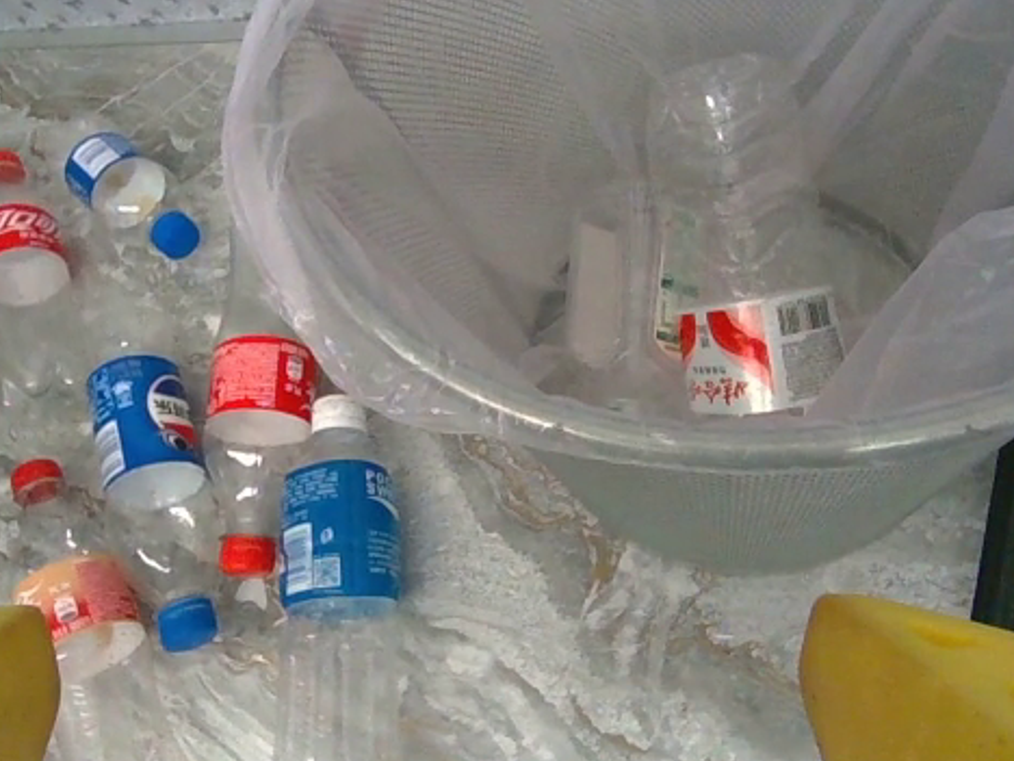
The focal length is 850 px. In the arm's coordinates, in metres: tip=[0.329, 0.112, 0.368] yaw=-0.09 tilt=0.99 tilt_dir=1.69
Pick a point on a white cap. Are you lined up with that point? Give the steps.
White cap: at (334, 413)
Spot straight below the gripper: (672, 757)
Gap right in the image ≈ -0.149 m
Gap up in the image ≈ 0.172 m
Image right, in the arm's axes = (cos(yaw), sin(yaw)) = (cos(-0.09), sin(-0.09)) = (0.996, -0.090)
Image up, in the arm's axes = (-sin(yaw), cos(yaw)) = (0.090, 0.996)
Move = gap right × image right + gap up × image up = -0.149 × (0.996, -0.090) + 0.172 × (0.090, 0.996) = (-0.133, 0.185) m
Goal = tip + move = (0.329, 0.112) + (-0.133, 0.185) = (0.196, 0.297) m
Distance to move = √((-0.133)² + 0.185²) = 0.228 m
Lined up (within 0.02 m)? 0.228 ≥ 0.02, so no
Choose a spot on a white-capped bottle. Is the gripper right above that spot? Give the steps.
White-capped bottle: at (339, 744)
Spot straight below the gripper: (672, 757)
Gap right in the image ≈ -0.165 m
Gap up in the image ≈ 0.011 m
Image right, in the arm's axes = (cos(yaw), sin(yaw)) = (cos(-0.09), sin(-0.09)) = (0.996, -0.090)
Image up, in the arm's axes = (-sin(yaw), cos(yaw)) = (0.090, 0.996)
Move = gap right × image right + gap up × image up = -0.165 × (0.996, -0.090) + 0.011 × (0.090, 0.996) = (-0.163, 0.026) m
Goal = tip + move = (0.329, 0.112) + (-0.163, 0.026) = (0.166, 0.138) m
Distance to move = √((-0.163)² + 0.026²) = 0.165 m
Lined up (within 0.02 m)? 0.165 ≥ 0.02, so no
